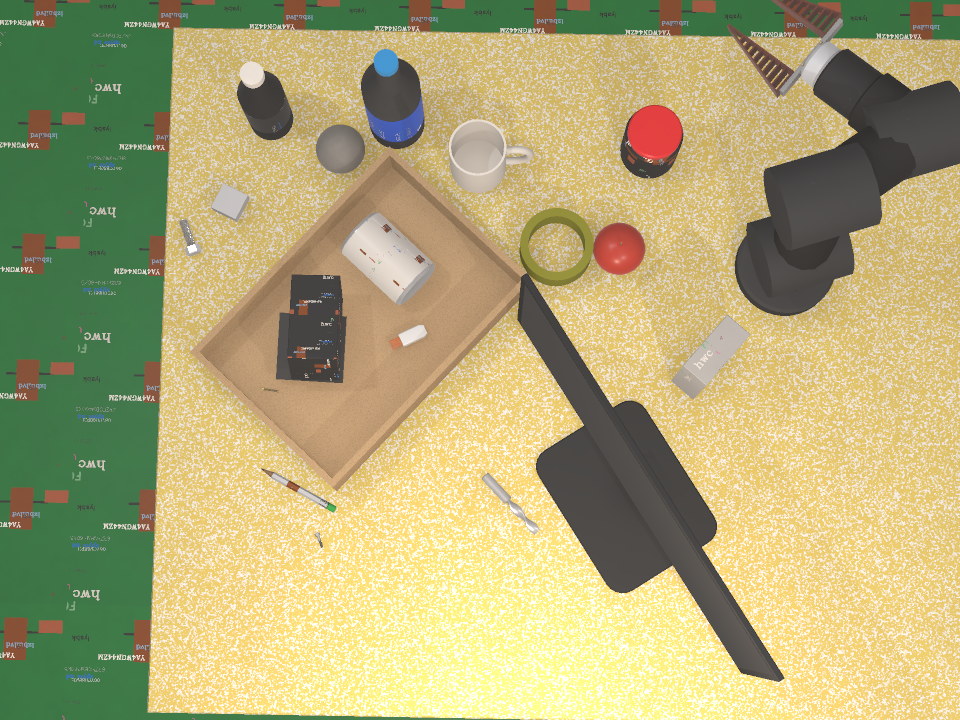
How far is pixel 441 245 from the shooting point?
2689mm

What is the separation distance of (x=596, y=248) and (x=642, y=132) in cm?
16.8

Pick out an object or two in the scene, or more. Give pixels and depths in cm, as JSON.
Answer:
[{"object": "bottle", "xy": [393, 100], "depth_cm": 250.1}, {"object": "box", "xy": [315, 327], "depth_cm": 256.2}]

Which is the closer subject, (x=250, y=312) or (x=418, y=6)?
(x=250, y=312)

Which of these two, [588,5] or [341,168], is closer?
[341,168]

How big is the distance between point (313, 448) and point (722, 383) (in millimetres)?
558

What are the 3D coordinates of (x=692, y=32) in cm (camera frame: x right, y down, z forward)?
(39.1, -60.3, 363.8)

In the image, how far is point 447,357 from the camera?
2597 millimetres

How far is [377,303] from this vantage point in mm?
2680

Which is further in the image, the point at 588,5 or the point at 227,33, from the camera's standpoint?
the point at 588,5

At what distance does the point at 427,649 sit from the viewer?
2.62m

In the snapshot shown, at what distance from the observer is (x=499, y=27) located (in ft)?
11.95

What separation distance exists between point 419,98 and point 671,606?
0.75m

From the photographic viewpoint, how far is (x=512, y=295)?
8.554ft

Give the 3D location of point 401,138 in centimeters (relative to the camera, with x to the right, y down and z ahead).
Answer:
(-10.5, -29.7, 265.4)

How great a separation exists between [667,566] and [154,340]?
1.30 m

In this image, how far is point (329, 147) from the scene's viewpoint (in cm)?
264.5

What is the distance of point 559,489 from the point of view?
8.659 ft
